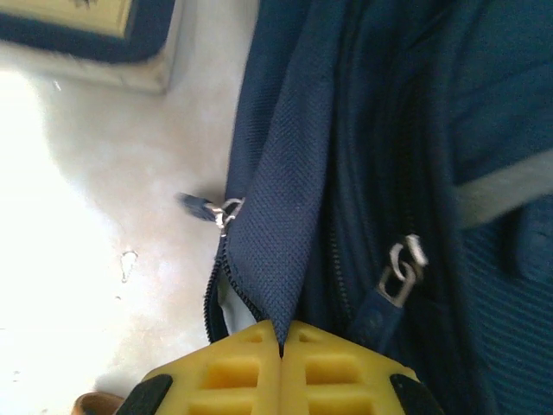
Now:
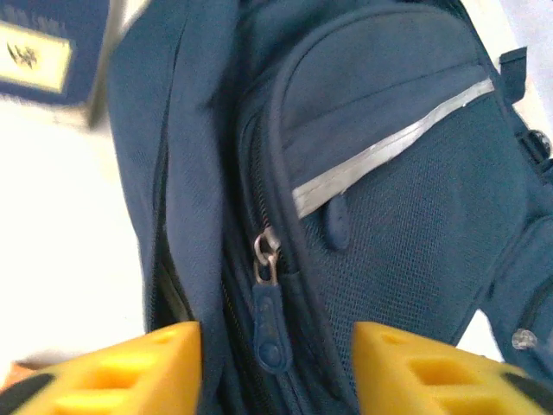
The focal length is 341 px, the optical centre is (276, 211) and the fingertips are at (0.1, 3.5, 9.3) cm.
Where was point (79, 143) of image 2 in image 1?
[151, 116]
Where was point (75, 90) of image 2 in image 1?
[141, 36]
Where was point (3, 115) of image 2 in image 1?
[53, 79]
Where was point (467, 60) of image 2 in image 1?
out of view
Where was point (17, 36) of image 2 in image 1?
out of view
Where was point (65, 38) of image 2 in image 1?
out of view
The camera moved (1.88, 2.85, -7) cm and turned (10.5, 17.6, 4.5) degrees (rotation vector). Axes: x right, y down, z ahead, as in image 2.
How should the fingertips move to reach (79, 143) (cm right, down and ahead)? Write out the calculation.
Same point in image 1: (151, 116)
Lens distortion: small
With the camera's turn undone = (151, 116) rotated by (-10.5, -17.6, -4.5) degrees = (13, 186)
Shift in x = 13 - 79 = -66 px
Pixels from centre = 13 - 276 = -263 px
Depth = (focal length · move right - pixels from centre · move ahead) / shift = (341 · 1.88 - (-263) · (-7)) / (-66) = (641.08 - 1841) / (-66) = -1199.92 / (-66) = 18.2 cm
Right of the camera = (x - centre x) · depth / focal length = (79 - 276) · 18.2 / 341 = -10.5 cm
Down from the camera = (y - centre y) · depth / focal length = (143 - 211) · 18.2 / 341 = -3.6 cm
Offset = (right, down, depth) - fingertips = (-10.5, -3.6, 18.2) - (0.1, 3.5, 9.3) = (-10.6, -7.1, 8.9) cm
Would the fingertips close on that exact spot? no
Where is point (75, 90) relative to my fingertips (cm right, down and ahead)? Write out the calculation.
Same point in image 1: (141, 36)
Lens distortion: small
With the camera's turn undone = (141, 36) rotated by (-10.5, -17.6, -4.5) degrees = (2, 100)
Shift in x = 2 - 75 = -73 px
Pixels from centre = 2 - 276 = -274 px
Depth = (focal length · move right - pixels from centre · move ahead) / shift = (341 · 1.88 - (-274) · (-7)) / (-73) = (641.08 - 1918) / (-73) = -1276.92 / (-73) = 17.5 cm
Right of the camera ≈ -10.5 cm
Down from the camera ≈ -6.3 cm
Offset = (right, down, depth) - fingertips = (-10.5, -6.3, 17.5) - (0.1, 3.5, 9.3) = (-10.6, -9.8, 8.2) cm
Would the fingertips close on that exact spot? no
